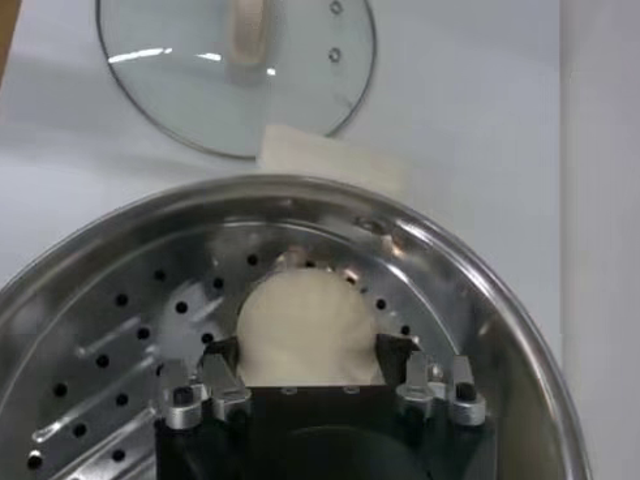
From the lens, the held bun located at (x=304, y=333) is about 22.9 cm away.
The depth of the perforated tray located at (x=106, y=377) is 22.3 cm.
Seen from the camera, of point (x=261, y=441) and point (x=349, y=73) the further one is point (x=349, y=73).
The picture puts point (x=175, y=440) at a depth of 13.4 cm.
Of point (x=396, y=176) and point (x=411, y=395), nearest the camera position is point (x=411, y=395).
